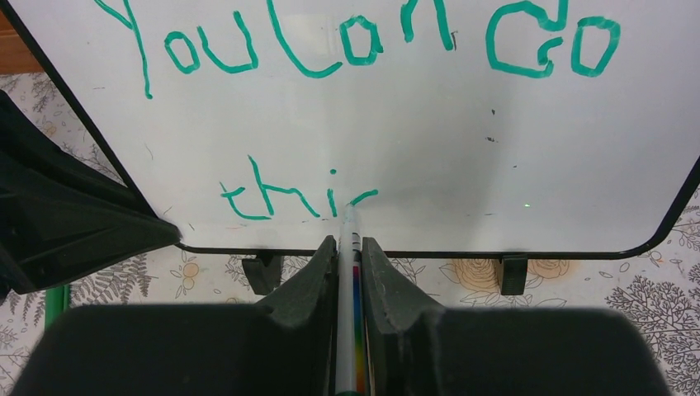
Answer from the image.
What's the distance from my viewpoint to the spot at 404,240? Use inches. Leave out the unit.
8.4
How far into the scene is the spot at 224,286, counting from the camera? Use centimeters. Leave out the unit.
26.4
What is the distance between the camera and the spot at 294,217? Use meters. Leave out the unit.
0.216
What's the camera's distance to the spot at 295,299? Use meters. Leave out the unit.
0.083
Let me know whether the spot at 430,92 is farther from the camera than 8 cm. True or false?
true
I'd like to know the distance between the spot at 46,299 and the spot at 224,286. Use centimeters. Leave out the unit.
14.9
